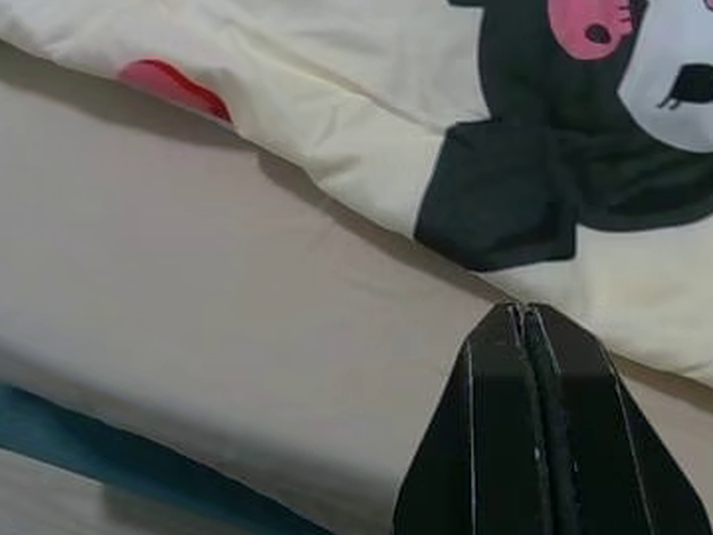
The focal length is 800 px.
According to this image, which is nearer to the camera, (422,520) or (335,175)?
(422,520)

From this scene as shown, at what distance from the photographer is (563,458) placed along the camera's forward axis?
2.91 inches

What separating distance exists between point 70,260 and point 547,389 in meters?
0.336

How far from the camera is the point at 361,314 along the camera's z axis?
13.77 inches

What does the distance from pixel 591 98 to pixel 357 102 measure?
3.84 inches

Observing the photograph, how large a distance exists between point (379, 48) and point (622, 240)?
0.426 feet

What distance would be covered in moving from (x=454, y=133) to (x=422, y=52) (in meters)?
0.038

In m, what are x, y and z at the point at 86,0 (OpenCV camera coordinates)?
(-0.120, -0.119, 0.369)

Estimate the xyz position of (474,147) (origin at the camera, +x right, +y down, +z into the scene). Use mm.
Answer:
(49, -50, 326)

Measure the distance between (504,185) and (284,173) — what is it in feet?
0.346

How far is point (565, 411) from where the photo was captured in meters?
0.079

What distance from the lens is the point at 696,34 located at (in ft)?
1.020

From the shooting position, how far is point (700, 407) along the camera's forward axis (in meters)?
0.314

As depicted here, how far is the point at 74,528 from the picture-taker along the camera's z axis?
0.760m

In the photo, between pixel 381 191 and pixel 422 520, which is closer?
pixel 422 520

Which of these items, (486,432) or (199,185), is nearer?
(486,432)

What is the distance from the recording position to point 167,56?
350 mm

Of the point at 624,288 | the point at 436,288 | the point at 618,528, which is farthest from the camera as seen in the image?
the point at 436,288

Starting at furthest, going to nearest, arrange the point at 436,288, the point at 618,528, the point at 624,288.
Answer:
the point at 436,288 > the point at 624,288 > the point at 618,528

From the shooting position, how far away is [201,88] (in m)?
0.351

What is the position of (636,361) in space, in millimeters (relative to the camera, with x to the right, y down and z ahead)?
(110, 37, 304)

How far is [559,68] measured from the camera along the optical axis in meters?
0.323

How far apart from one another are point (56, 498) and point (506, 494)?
77.5 cm
